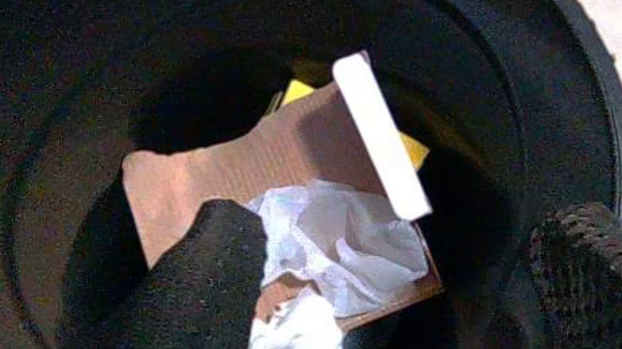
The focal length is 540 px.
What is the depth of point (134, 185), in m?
0.309
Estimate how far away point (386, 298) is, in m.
0.303
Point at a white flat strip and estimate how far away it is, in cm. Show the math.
Location: (382, 135)
Edge pixels: (346, 57), (415, 218)
Apparent size = √((415 − 346)² + (218 − 57)²) = 175 px
Real size ≈ 8.9 cm
Distance = focal length × real size / apparent size = 540 × 8.9 / 175 = 27.5 cm
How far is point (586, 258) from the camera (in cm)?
8.3
